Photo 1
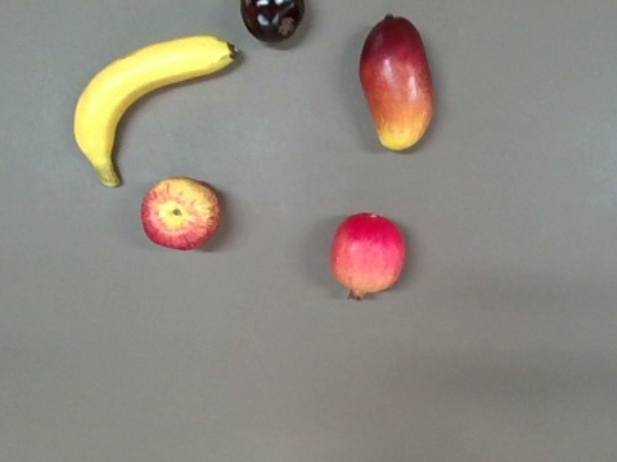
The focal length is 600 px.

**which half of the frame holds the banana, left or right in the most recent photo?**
left

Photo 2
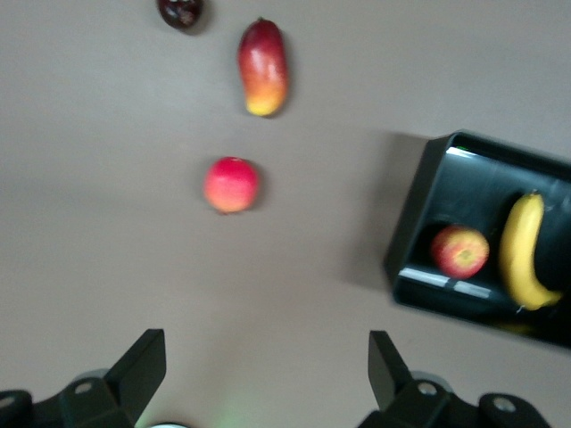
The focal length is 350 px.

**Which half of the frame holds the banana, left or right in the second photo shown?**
right

